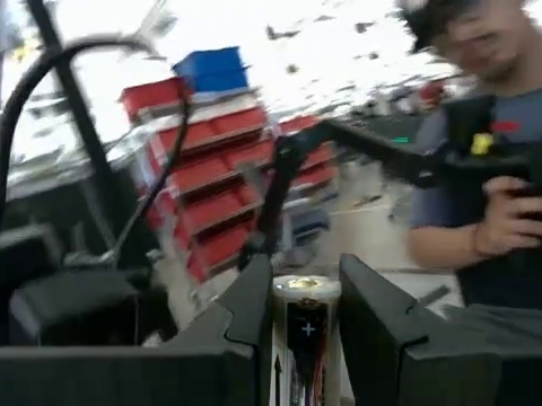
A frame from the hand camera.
**What distance separates the battery at pixel <304, 327> from the camera?**
0.09 m

**Relative to the spot at pixel <482, 23>, how far back does the spot at pixel <232, 143> sit?**
2.81 m

**How far off is the spot at pixel <308, 61> from whoever took this picture?**
4.56 m

**distance camera the spot at pixel <515, 68>**
0.58 m

**Which is farther away in this picture, the spot at pixel <525, 28> or the spot at pixel <281, 103>?**
the spot at pixel <281, 103>

